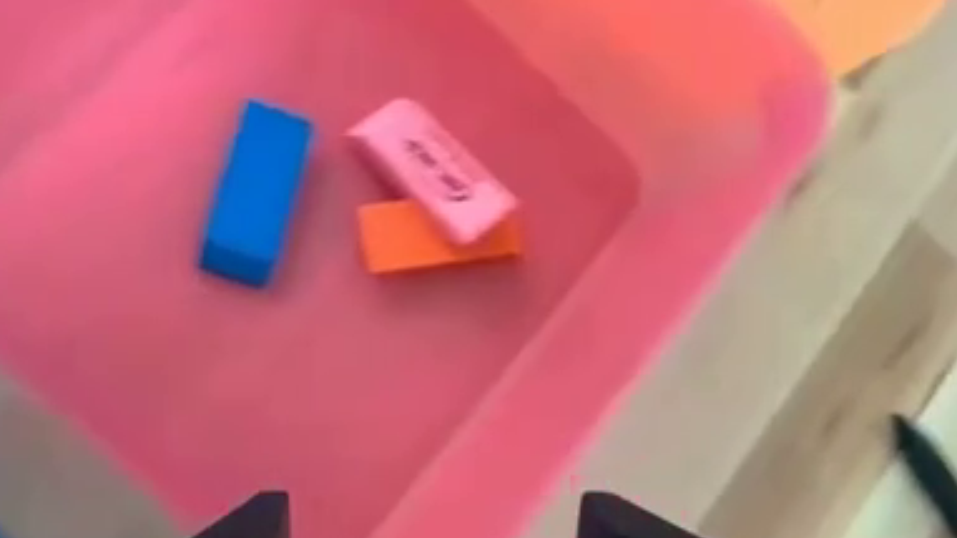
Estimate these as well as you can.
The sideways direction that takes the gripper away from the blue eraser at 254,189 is right.
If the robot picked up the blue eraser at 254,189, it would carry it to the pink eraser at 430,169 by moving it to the right in the frame.
